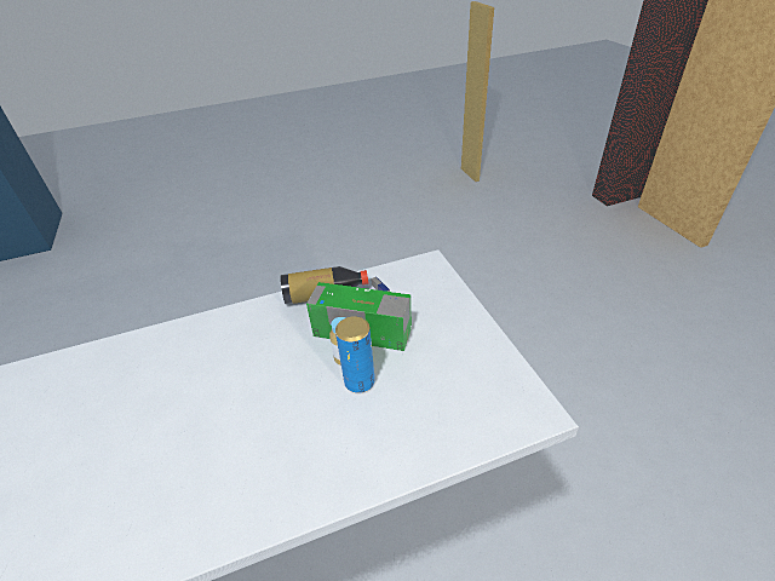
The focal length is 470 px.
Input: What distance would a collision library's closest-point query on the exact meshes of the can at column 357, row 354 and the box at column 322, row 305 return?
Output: 0.057m
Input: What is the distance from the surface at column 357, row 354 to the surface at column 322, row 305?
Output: 0.148m
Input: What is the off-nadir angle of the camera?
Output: 49 degrees
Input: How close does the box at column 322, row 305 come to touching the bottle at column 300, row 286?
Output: 0.029m
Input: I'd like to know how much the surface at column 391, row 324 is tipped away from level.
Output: 90 degrees
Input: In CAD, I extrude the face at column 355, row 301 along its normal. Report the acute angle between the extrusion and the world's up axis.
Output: 0 degrees
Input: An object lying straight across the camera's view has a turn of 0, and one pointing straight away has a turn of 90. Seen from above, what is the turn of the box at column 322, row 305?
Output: 15 degrees
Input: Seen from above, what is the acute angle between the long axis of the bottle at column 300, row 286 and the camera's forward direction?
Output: 82 degrees
